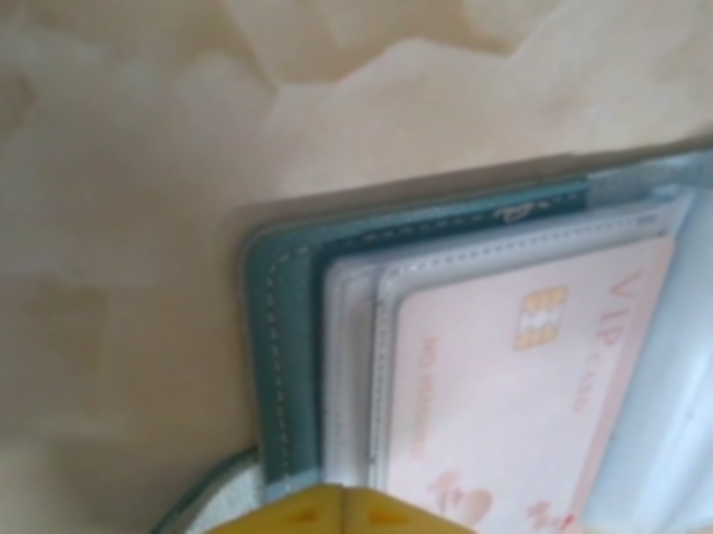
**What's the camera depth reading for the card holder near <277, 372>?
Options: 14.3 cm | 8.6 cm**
8.6 cm

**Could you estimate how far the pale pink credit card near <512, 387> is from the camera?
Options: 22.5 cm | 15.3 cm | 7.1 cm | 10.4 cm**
10.4 cm

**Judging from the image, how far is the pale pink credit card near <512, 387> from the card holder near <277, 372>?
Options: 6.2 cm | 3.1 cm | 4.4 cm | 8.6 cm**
4.4 cm

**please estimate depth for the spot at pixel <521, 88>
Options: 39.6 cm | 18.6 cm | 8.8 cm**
8.8 cm

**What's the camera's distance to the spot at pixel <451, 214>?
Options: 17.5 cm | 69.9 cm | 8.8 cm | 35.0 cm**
8.8 cm

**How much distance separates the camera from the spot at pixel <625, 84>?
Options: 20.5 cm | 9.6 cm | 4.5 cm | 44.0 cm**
9.6 cm

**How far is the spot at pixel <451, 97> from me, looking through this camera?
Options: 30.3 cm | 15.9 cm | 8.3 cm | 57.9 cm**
8.3 cm

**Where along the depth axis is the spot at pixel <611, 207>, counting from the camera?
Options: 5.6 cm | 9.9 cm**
9.9 cm

